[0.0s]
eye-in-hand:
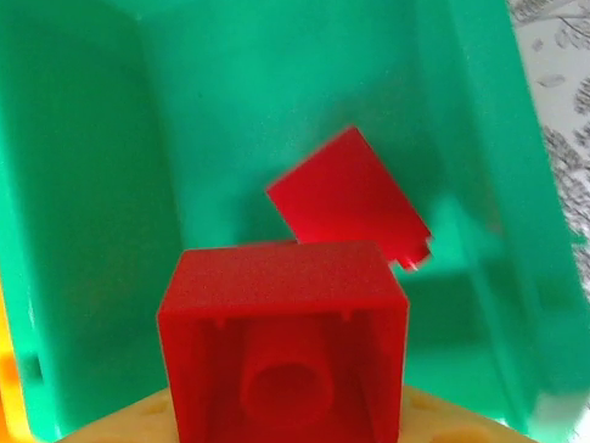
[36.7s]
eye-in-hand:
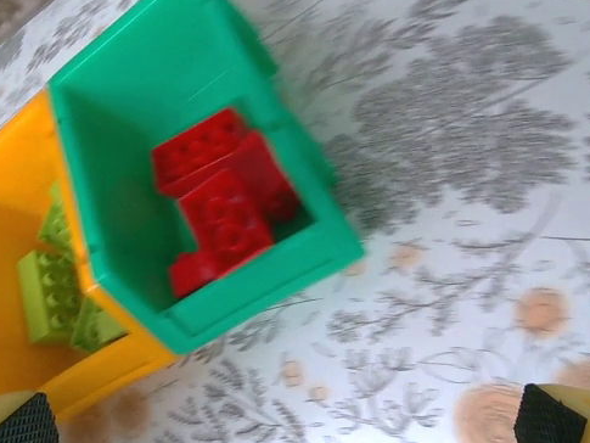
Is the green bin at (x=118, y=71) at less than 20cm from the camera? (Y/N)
N

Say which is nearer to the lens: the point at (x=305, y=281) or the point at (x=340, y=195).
The point at (x=305, y=281)

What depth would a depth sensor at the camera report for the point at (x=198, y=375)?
28.7cm

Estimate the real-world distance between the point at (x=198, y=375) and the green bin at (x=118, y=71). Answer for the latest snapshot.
19.2cm

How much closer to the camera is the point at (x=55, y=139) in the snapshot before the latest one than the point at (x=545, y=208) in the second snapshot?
9.7cm

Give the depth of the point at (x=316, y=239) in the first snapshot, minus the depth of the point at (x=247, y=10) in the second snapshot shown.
-19.8cm

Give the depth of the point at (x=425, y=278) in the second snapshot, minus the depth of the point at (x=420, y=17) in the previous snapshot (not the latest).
9.6cm

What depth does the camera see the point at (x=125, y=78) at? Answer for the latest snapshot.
29.3cm

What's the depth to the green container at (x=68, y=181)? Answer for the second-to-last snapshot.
13.0cm

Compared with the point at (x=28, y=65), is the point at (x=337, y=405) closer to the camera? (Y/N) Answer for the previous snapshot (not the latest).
Y

